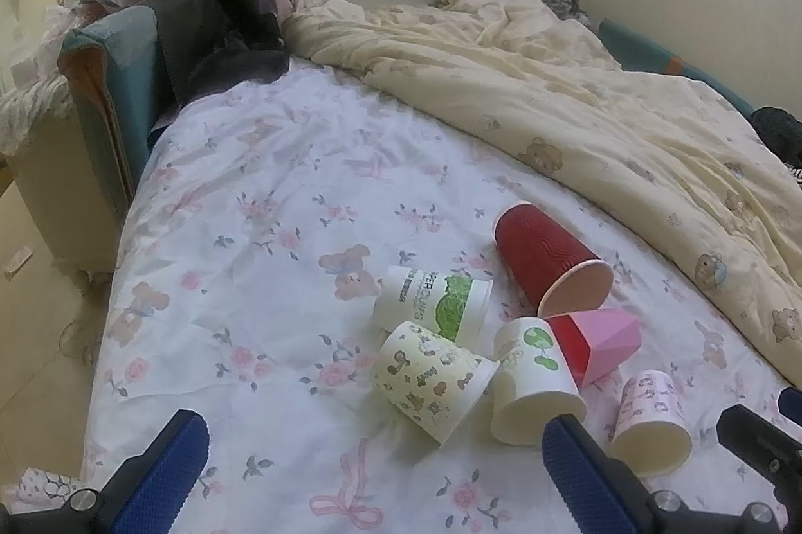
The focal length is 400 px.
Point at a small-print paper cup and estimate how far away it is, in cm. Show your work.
Location: (427, 376)
Endpoints: (385, 343), (472, 406)
Apparent size = √((472 − 385)² + (406 − 343)²) = 107 px
Actual size ≈ 7.0 cm
Depth = focal length × actual size / apparent size = 400 × 7.0 / 107 = 26.2 cm
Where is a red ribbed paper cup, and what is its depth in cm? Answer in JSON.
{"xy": [559, 274], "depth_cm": 31.4}
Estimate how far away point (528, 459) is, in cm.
27.0
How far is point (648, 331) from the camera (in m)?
0.356
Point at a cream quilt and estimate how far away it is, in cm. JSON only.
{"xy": [655, 149], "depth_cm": 52.8}
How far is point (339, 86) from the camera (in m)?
0.671
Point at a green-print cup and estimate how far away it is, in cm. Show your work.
Location: (444, 303)
Endpoints: (380, 292), (485, 316)
Apparent size = √((485 − 380)² + (316 − 292)²) = 108 px
Actual size ≈ 8.1 cm
Depth = focal length × actual size / apparent size = 400 × 8.1 / 108 = 30.0 cm
